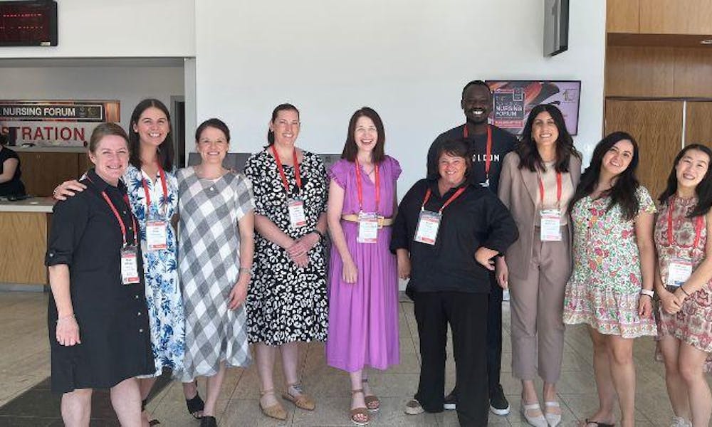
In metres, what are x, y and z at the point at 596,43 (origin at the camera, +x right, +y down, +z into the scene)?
(2.31, -1.64, 5.50)

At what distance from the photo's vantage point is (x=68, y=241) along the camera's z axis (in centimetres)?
211

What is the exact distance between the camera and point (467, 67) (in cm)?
561

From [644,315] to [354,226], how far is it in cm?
144

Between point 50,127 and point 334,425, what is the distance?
9139 mm

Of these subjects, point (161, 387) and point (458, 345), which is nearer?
point (458, 345)

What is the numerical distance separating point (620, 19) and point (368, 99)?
2.60m

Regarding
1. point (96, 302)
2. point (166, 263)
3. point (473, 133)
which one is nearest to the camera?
point (96, 302)

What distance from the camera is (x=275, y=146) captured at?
305 cm

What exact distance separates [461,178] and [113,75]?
27.3ft

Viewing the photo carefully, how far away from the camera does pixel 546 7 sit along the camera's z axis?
535cm

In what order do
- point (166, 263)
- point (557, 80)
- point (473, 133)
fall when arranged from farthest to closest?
point (557, 80), point (473, 133), point (166, 263)

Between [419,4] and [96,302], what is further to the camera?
[419,4]

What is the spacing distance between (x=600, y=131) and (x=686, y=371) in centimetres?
347

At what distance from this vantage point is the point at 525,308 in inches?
116

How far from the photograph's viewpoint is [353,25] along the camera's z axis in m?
5.58

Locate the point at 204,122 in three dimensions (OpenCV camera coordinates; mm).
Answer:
(-751, -451, 2836)

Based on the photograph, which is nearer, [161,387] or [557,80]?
[161,387]

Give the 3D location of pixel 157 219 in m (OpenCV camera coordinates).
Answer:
(-0.88, 0.03, 2.54)

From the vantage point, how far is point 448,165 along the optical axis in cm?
277

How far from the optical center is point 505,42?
5.55 m

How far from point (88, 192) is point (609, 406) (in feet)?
8.77

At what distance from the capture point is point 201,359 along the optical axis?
9.00 ft
